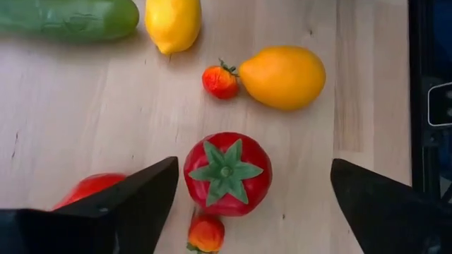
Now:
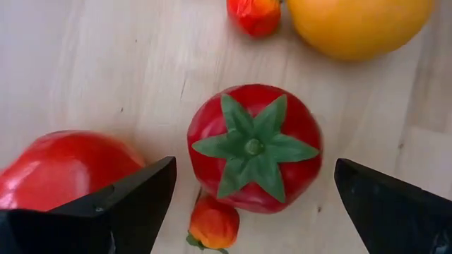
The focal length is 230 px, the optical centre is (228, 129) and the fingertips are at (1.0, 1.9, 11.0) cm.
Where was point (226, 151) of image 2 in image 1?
[209, 176]
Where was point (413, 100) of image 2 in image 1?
[336, 131]
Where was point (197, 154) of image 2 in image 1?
[191, 179]
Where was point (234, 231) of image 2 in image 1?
[221, 236]
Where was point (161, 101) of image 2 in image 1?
[161, 149]
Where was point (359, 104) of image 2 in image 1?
[300, 137]
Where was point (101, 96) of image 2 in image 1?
[117, 148]
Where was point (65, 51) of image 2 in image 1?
[90, 118]
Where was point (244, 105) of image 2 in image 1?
[218, 146]
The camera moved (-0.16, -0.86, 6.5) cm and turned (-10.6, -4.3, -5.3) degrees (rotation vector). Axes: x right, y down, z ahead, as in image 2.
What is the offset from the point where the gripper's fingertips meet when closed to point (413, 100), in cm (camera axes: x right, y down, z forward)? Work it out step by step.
Match in image 1: (336, 131)
Lens distortion: small
Corrected for the turn = (336, 131) rotated by (10.6, 4.3, 5.3) degrees = (361, 99)
Disparity in x = 361 − 413 = -52 px
Pixels from centre = 361 − 228 = 133 px
Depth = (focal length × move right − pixels from centre × move ahead) ÷ disparity = (230 × (-0.16) − 133 × 6.5) ÷ (-52) = (-36.8 − 864.5) ÷ (-52) = -901.3 ÷ (-52) = 17.3 cm
Right of the camera ≈ 14.2 cm
Down from the camera ≈ -2.2 cm
Offset = (right, down, depth) − fingertips = (14.2, -2.2, 17.3) − (1.0, 1.9, 11.0) = (13.2, -4.1, 6.3) cm
Would the fingertips close on that exact spot? no
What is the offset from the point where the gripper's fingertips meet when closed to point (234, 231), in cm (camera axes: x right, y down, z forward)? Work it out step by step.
Match in image 1: (221, 236)
Lens distortion: small
Corrected for the turn = (221, 236) rotated by (10.6, 4.3, 5.3) degrees = (231, 188)
Disparity in y = 188 − 231 = -43 px
Pixels from centre = 188 − 129 = 59 px
Depth = (focal length × move down − pixels from centre × move ahead) ÷ disparity = (230 × (-0.86) − 59 × 6.5) ÷ (-43) = (-197.8 − 383.5) ÷ (-43) = -581.3 ÷ (-43) = 13.5 cm
Right of the camera = (x − centre x) × depth ÷ focal length = (234 − 228) × 13.5 ÷ 230 = 0.4 cm
Down from the camera = (y − centre y) × depth ÷ focal length = (231 − 129) × 13.5 ÷ 230 = 6.0 cm
Offset = (right, down, depth) − fingertips = (0.4, 6.0, 13.5) − (1.0, 1.9, 11.0) = (-0.6, 4.1, 2.5) cm
Would the fingertips close on that exact spot? no
